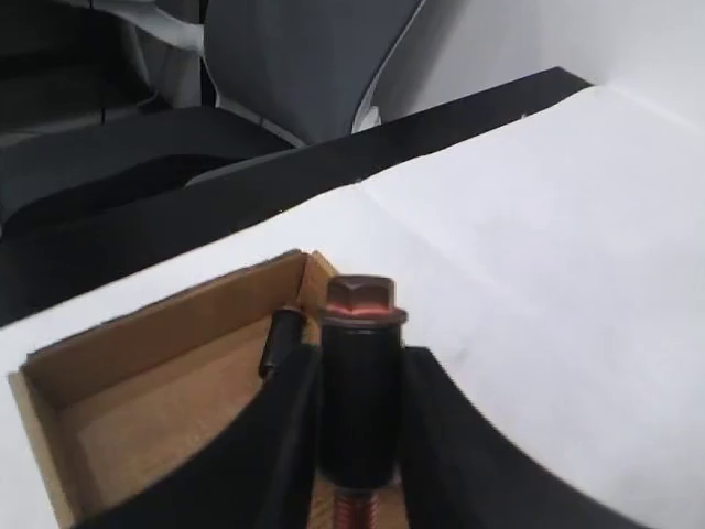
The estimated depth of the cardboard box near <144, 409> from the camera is 27 cm.
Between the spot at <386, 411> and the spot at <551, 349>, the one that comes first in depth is the spot at <386, 411>.
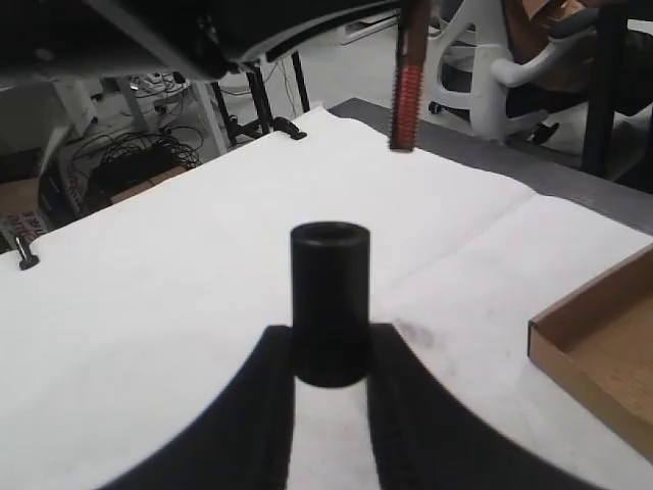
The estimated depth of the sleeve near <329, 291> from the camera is 11 cm.
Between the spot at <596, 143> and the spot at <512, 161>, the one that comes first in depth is the spot at <512, 161>.
